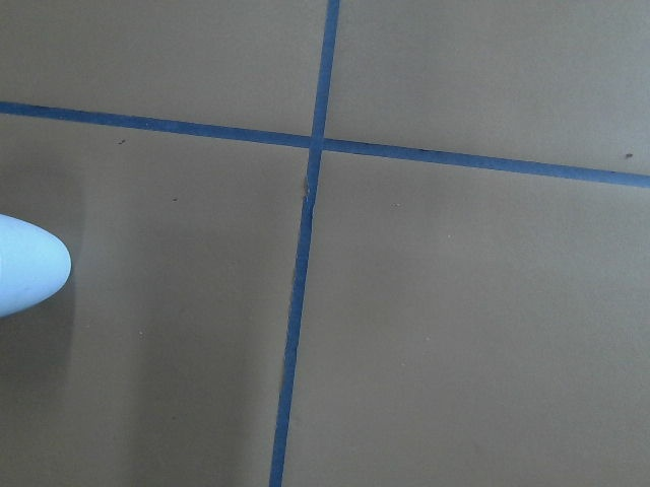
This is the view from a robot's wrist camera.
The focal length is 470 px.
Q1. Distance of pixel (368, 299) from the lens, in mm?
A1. 384 mm.

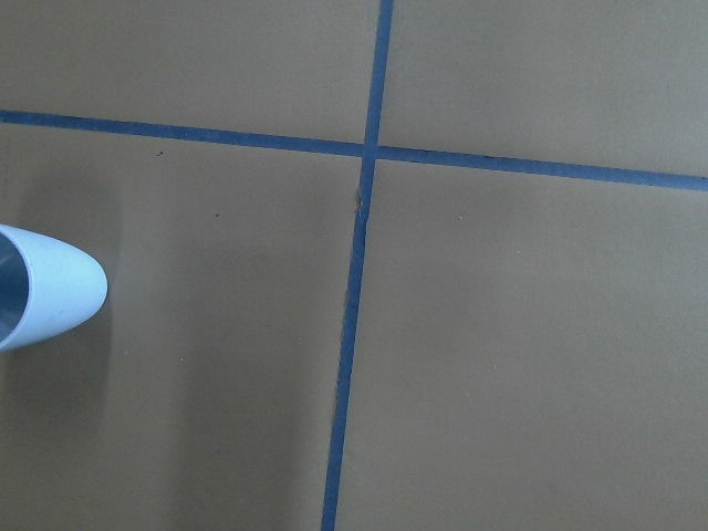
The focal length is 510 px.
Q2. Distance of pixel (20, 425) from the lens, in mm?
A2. 386 mm.

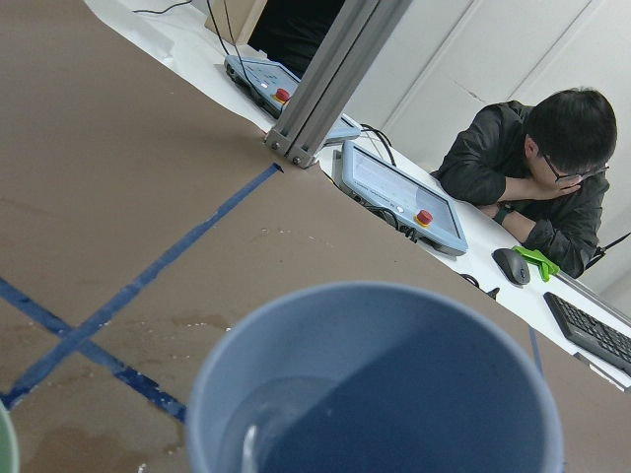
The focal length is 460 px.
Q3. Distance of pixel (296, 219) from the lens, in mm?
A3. 496 mm.

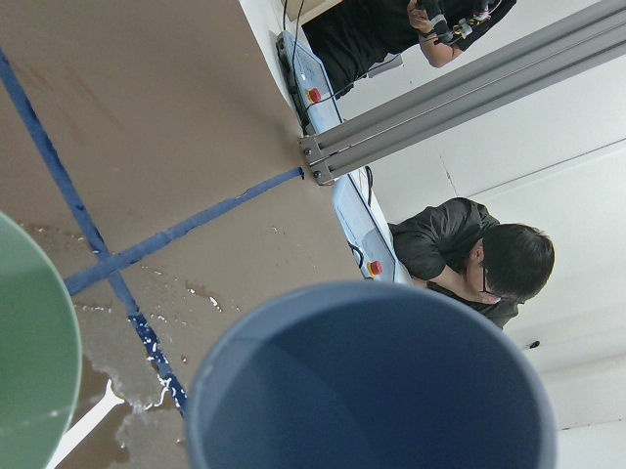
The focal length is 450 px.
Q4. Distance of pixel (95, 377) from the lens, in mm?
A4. 229 mm.

